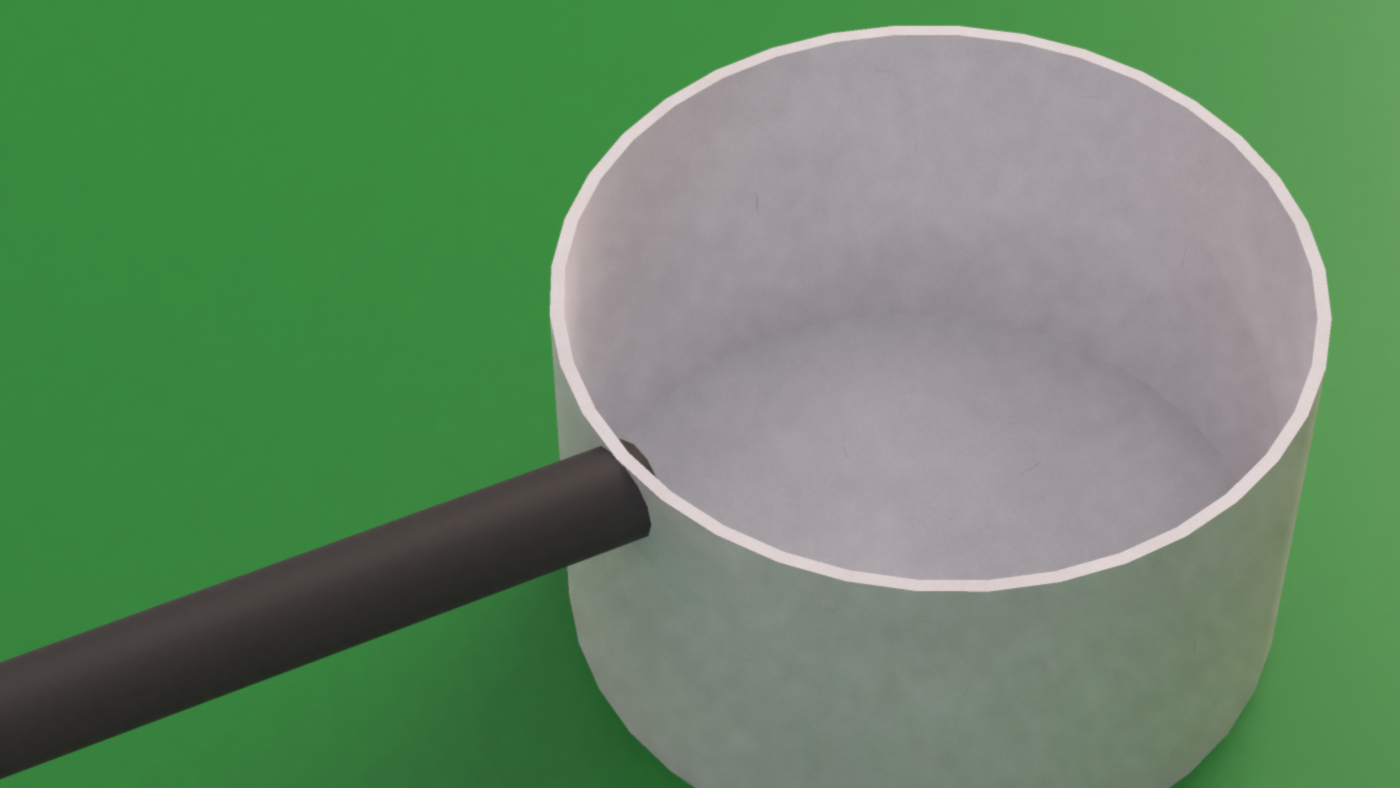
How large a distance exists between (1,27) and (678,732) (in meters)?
0.303

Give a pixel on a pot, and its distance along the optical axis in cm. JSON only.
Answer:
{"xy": [867, 406], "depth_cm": 108.6}

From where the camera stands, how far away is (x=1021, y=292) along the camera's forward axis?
1095 millimetres

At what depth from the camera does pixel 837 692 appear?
3.149ft

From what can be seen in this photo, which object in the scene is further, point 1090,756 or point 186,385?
point 186,385

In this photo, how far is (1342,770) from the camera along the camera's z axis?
1.017 meters

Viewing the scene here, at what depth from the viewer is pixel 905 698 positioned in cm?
95.7

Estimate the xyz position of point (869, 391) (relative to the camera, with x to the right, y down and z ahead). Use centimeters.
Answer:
(4.1, -0.1, 108.9)

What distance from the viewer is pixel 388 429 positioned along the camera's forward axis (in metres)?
1.086

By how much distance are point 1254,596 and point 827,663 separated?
10.1 centimetres

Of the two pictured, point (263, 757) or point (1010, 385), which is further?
point (1010, 385)

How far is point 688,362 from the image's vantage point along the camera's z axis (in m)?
1.087

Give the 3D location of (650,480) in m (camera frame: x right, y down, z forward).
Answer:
(-0.010, 0.018, 0.949)

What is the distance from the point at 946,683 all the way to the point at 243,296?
0.808 ft

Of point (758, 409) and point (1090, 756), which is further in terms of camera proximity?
point (758, 409)

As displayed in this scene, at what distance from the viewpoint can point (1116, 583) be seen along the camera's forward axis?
93.8 centimetres

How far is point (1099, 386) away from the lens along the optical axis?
1090 mm

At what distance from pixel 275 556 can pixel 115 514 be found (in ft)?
0.133
